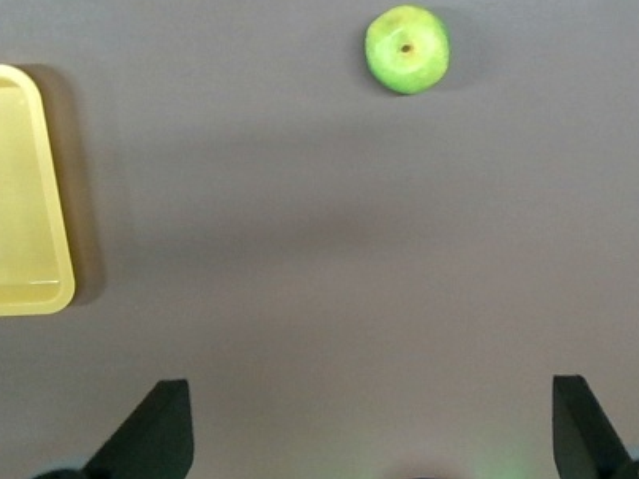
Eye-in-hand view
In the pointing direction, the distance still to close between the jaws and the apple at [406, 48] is 398 millimetres.
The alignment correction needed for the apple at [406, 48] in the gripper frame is 9 millimetres to the right and 119 millimetres up.
